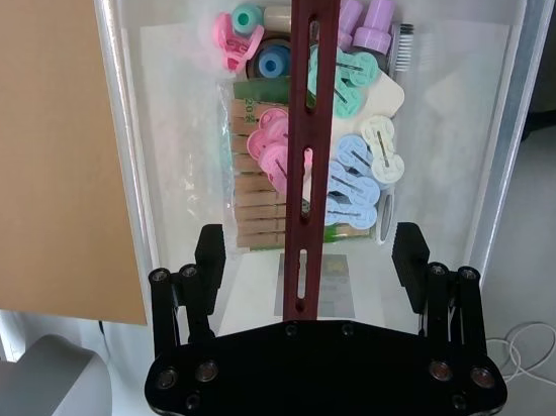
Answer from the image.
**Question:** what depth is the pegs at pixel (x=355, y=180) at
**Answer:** around 12.5 in

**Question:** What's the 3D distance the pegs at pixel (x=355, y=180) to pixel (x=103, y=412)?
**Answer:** around 21.4 in

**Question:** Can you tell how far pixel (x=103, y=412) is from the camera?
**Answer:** around 23.8 in

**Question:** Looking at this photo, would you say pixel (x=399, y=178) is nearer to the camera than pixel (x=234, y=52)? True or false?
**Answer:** false

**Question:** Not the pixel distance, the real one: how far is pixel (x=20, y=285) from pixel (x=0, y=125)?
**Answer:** around 8.2 in

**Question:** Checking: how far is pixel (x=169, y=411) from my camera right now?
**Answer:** around 4.0 in

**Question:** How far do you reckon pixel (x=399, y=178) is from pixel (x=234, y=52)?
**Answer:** around 6.9 in

